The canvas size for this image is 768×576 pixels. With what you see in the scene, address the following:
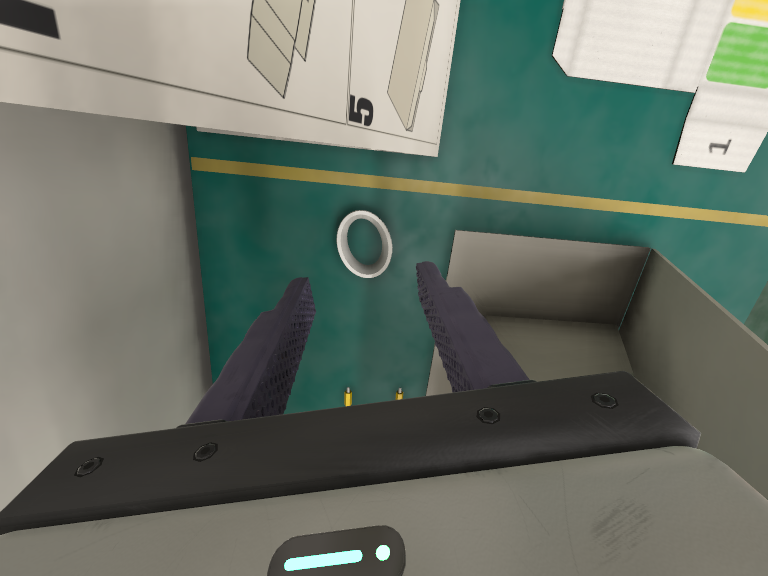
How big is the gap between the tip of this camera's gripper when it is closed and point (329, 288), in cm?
12.5

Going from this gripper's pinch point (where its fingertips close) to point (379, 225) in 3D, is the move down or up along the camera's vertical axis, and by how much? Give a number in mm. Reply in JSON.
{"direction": "up", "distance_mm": 54}

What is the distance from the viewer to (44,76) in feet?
0.23

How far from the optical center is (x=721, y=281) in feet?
1.13

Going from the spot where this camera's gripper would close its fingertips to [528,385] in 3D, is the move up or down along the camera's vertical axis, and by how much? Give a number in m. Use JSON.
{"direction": "down", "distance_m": 0.022}

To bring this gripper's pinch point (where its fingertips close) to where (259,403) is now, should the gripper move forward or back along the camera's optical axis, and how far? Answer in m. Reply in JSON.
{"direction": "back", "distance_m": 0.101}

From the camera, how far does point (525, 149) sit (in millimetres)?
288

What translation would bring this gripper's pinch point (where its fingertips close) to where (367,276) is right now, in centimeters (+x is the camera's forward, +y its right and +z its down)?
(10.1, -0.3, -1.0)

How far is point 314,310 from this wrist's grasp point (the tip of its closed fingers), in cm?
3.4

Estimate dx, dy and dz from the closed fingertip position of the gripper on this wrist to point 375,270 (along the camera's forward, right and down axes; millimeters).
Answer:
(101, 4, -16)

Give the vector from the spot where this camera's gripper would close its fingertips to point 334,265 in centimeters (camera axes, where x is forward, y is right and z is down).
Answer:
(11.0, -3.5, -2.1)

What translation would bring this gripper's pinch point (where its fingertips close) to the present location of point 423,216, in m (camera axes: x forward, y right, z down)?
(0.097, 0.047, -0.064)

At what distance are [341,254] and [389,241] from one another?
44 mm

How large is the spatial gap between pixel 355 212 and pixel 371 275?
0.191 ft

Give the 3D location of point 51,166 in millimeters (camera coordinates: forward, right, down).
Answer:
(168, -164, -60)

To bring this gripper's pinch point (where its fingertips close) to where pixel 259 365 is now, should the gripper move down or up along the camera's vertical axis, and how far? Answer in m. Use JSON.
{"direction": "down", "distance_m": 0.027}

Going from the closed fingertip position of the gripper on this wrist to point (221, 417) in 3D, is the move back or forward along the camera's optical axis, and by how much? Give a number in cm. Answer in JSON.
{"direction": "back", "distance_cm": 11.4}

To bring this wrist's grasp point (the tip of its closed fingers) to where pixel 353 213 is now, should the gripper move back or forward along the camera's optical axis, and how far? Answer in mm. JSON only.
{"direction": "forward", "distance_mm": 79}

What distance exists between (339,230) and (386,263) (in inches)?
1.99

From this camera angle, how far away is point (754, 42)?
10.42 inches
